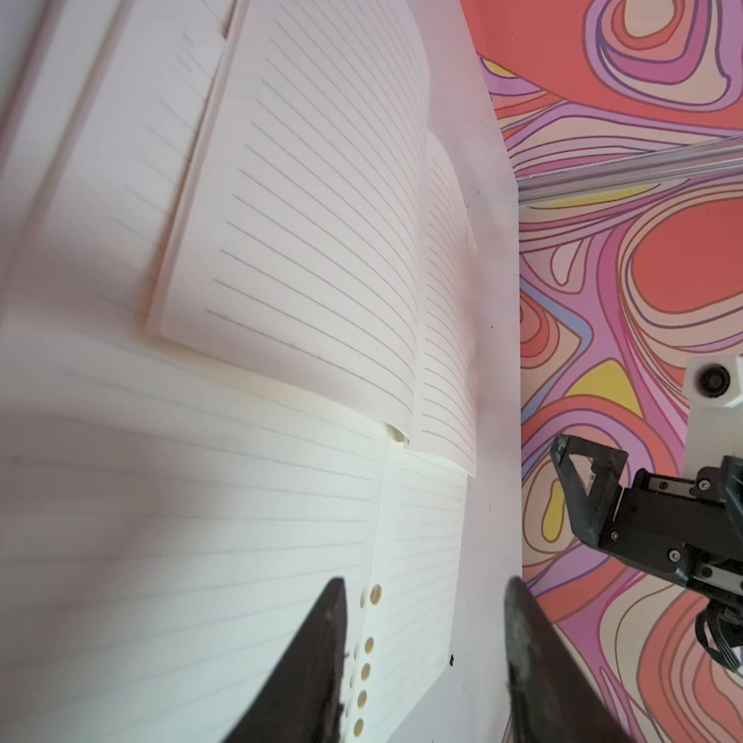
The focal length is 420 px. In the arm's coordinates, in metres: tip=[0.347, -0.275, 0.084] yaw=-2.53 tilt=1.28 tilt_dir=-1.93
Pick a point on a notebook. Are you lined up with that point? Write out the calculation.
Notebook: pixel (145, 499)
Where the gripper would land if it went straight down: (218, 567)
Offset right in the image ~ -0.022 m
Offset up in the image ~ 0.021 m
Image right, in the arm's axes = (cos(yaw), sin(yaw)) = (cos(-2.53), sin(-2.53)) = (-0.819, -0.574)
Image up, in the arm's axes = (-sin(yaw), cos(yaw)) = (0.574, -0.819)
Move = offset right * image right + offset up * image up = -0.022 * (-0.819, -0.574) + 0.021 * (0.574, -0.819) = (0.030, -0.005) m
Target = tip + move = (0.347, -0.275) + (0.030, -0.005) = (0.377, -0.280) m
Distance to move = sqrt(0.030**2 + (-0.005)**2) = 0.030 m
Lined up (within 0.02 m)? 0.030 >= 0.02, so no
